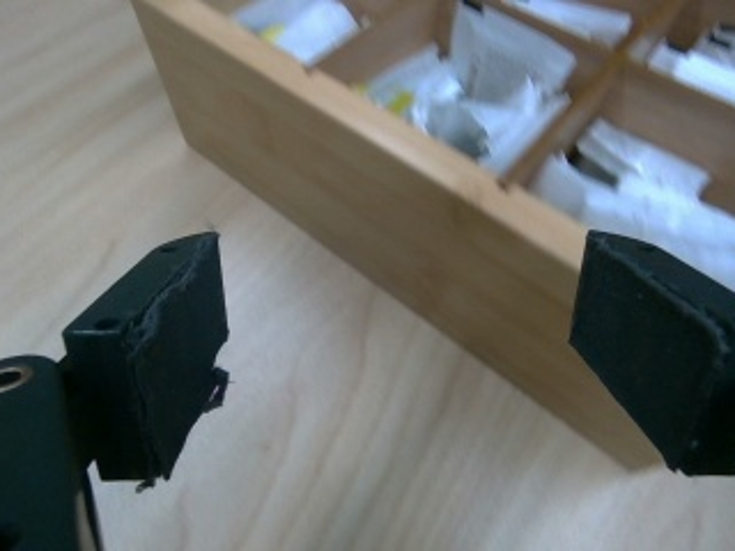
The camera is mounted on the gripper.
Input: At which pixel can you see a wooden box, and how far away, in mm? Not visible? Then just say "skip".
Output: (432, 219), 145 mm
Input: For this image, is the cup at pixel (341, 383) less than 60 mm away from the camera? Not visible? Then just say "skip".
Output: skip
